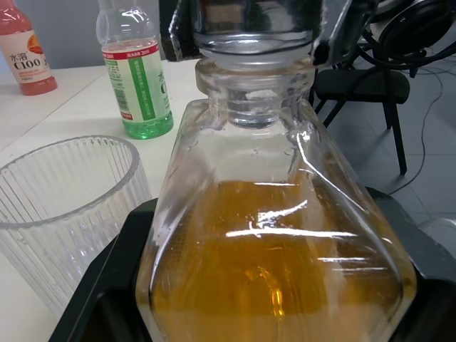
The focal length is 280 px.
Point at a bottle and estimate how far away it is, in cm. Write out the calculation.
Location: (125, 33)
Edge pixels: (109, 72), (160, 60)
Size in pixels = √((160 − 109)² + (72 − 60)²) = 52 px
Physical size ≈ 5.8 cm
Depth = focal length × physical size ÷ size in pixels = 280 × 5.8 ÷ 52 = 31.2 cm
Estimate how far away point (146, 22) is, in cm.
29.8
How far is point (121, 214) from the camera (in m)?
0.118
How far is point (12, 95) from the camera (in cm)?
52.6
